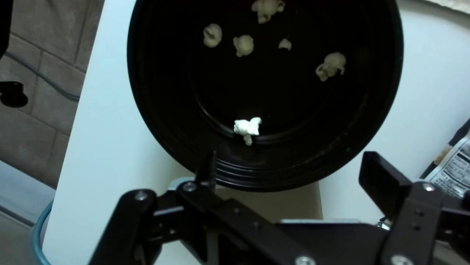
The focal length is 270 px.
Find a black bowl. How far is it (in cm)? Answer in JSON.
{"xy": [201, 88], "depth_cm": 23.9}
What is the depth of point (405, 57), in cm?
21.2
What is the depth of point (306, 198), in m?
0.268
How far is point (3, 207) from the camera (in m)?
1.142
